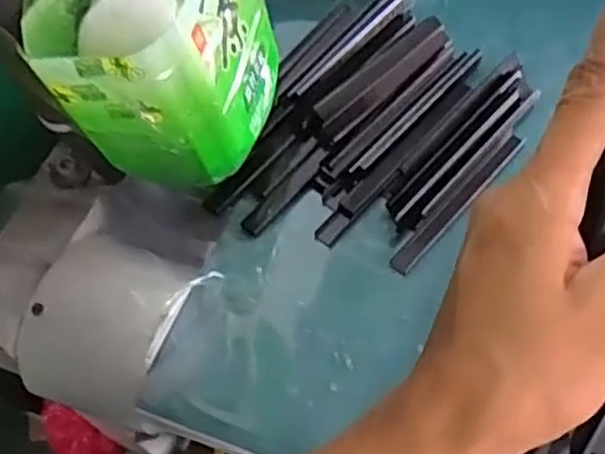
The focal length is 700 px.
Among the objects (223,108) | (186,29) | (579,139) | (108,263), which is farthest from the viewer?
(108,263)

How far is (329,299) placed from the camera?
35.7cm

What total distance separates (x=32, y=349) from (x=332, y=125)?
0.654ft

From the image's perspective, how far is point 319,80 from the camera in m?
0.42

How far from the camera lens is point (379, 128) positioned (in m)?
0.40

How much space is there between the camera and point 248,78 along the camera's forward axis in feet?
1.11

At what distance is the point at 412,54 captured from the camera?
0.43 metres

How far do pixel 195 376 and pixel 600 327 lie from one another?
21.2 cm

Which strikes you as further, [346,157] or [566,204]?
[346,157]

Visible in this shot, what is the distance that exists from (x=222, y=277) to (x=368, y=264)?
0.08 metres

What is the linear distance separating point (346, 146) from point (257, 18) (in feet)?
0.29

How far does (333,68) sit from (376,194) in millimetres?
89

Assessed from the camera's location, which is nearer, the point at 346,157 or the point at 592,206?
the point at 592,206

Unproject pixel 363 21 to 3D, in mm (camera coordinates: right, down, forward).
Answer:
(40, -129, 447)

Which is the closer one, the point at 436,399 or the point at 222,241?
the point at 436,399

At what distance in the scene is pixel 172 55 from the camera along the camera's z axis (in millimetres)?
286

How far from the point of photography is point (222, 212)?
0.38m

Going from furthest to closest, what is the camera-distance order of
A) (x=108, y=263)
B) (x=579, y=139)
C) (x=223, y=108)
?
(x=108, y=263) > (x=223, y=108) > (x=579, y=139)

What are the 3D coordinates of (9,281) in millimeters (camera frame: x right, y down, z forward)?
(-150, 29, 372)

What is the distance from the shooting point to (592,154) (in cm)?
19.2

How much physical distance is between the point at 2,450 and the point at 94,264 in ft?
2.96

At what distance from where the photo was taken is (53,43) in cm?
32.3

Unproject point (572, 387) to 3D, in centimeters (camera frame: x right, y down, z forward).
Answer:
(7.5, 4.5, 18.6)
